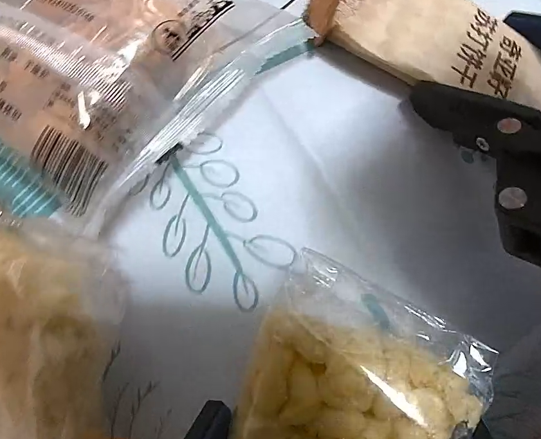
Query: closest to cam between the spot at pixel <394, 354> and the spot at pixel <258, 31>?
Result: the spot at pixel <394, 354>
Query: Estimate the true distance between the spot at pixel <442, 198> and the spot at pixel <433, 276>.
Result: about 3.0 cm
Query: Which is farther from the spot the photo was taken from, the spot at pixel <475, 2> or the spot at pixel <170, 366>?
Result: the spot at pixel <475, 2>
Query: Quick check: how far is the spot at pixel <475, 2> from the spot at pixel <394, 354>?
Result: about 16.7 cm
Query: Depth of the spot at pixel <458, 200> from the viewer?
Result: about 14.0 cm
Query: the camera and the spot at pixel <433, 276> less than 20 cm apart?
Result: yep
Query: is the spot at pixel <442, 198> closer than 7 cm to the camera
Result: nope
